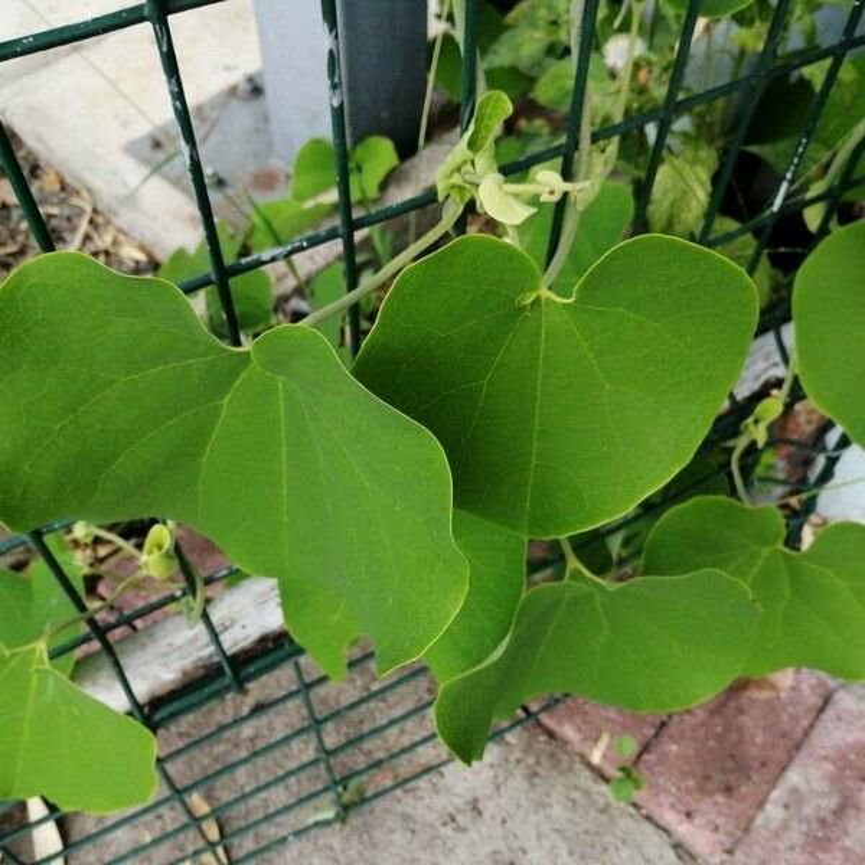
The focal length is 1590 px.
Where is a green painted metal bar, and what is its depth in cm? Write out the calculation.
Pixel: (319, 737)
Edge pixels: (296, 661), (339, 809)
Apparent size = √((339 - 296)² + (809 - 661)²) = 154 px
Physical size ≈ 8.1 cm
Depth = focal length × physical size / apparent size = 1590 × 8.1 / 154 = 83.6 cm
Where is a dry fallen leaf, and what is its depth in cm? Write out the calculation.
Pixel: (208, 831)
Edge pixels: (195, 793), (218, 864)
Apparent size = √((218 - 195)² + (864 - 793)²) = 75 px
Physical size ≈ 4.2 cm
Depth = focal length × physical size / apparent size = 1590 × 4.2 / 75 = 89.0 cm
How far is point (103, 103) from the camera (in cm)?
115.1
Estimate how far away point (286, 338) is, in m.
0.552
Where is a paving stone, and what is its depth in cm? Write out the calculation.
Pixel: (725, 760)
Edge pixels: (659, 823), (819, 673)
Apparent size = √((819 - 659)² + (823 - 673)²) = 219 px
Physical size ≈ 12.7 cm
Depth = focal length × physical size / apparent size = 1590 × 12.7 / 219 = 92.2 cm
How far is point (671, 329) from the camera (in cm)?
58.5
